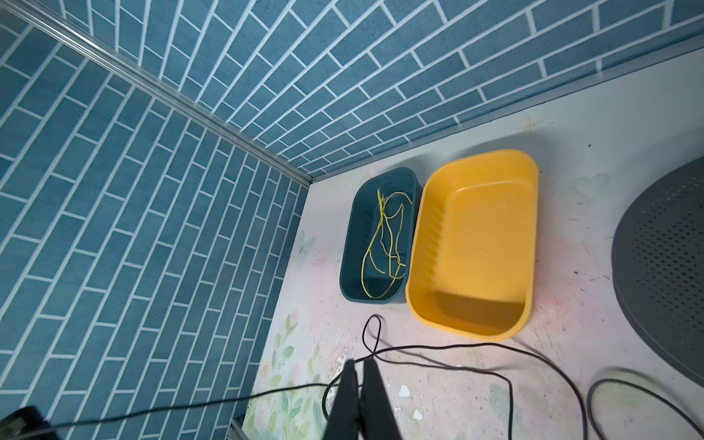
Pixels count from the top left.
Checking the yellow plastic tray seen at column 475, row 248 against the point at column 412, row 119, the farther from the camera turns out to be the point at column 412, row 119.
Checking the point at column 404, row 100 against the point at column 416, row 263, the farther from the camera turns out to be the point at column 404, row 100.
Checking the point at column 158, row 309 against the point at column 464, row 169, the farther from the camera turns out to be the point at column 158, row 309.
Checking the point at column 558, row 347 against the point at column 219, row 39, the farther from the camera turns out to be the point at column 219, row 39.
